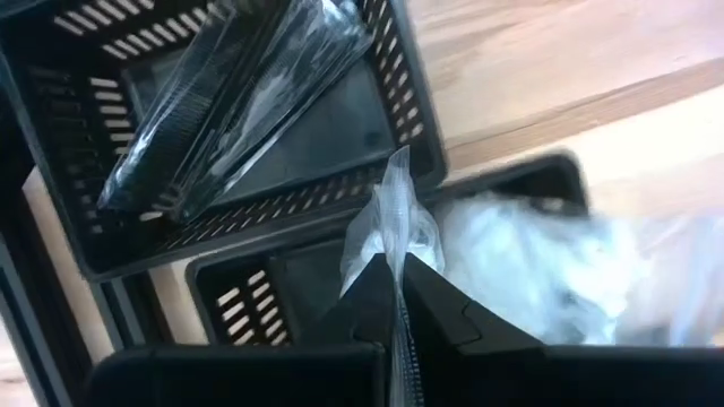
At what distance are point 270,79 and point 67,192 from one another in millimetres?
98

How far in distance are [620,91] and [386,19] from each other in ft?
0.390

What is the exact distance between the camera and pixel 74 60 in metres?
0.163

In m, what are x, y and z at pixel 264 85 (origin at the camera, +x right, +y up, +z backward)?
(-0.047, 0.057, -0.171)

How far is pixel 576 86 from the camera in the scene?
0.175m

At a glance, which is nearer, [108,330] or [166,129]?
[166,129]

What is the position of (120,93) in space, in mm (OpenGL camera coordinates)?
(-126, 59, -187)

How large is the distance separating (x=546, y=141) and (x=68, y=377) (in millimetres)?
291

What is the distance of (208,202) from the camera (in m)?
0.192

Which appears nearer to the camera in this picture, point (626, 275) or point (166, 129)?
point (166, 129)

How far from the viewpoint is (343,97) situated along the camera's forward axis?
18.3 cm

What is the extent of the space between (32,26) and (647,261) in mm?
297

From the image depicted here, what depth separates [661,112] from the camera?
17.3cm

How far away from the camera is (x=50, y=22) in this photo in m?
0.149

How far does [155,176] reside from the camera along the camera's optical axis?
0.169 m

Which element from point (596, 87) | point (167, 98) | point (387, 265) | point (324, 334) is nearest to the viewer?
point (324, 334)

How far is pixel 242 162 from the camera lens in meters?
0.187

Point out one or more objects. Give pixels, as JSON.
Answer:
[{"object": "clear wrapper", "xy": [389, 221]}]
